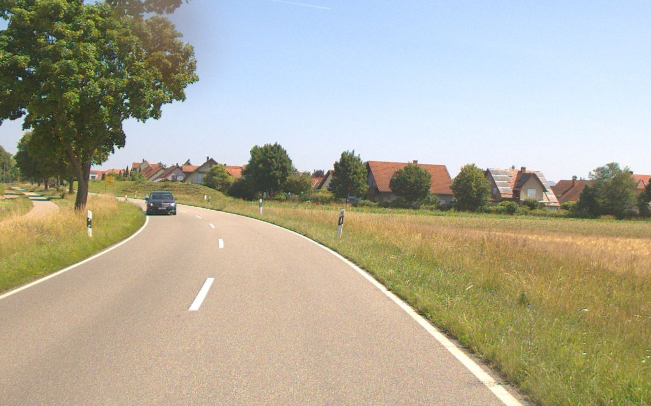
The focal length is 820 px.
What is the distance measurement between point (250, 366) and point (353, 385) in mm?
1098

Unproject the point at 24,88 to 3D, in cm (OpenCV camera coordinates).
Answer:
(-1338, -483, 3615)

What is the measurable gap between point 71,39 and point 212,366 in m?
31.9

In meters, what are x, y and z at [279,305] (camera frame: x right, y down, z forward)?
(-0.63, 1.33, 11.16)

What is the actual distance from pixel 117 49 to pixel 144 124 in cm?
349

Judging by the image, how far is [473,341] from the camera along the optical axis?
8336 mm

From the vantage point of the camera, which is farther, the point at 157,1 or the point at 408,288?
the point at 157,1

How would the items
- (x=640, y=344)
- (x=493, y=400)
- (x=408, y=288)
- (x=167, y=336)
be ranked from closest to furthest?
(x=493, y=400), (x=640, y=344), (x=167, y=336), (x=408, y=288)

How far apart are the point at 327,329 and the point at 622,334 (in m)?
3.11

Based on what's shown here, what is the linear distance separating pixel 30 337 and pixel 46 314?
1627 millimetres

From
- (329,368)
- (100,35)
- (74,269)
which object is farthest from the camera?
(100,35)

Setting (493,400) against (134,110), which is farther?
(134,110)

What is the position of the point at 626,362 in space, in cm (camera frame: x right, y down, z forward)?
(250, 126, 684)

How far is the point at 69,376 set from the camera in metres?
6.81

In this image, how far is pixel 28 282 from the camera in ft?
45.5

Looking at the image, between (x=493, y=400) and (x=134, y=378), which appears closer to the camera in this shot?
(x=493, y=400)

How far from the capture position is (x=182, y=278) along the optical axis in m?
14.5

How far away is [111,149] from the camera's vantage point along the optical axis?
39.1 meters

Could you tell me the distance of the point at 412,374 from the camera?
709cm

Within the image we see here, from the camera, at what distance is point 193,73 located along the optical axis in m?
40.2

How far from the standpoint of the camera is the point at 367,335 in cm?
887

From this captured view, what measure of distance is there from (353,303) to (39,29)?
30263mm

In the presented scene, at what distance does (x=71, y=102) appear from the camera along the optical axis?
3464 cm
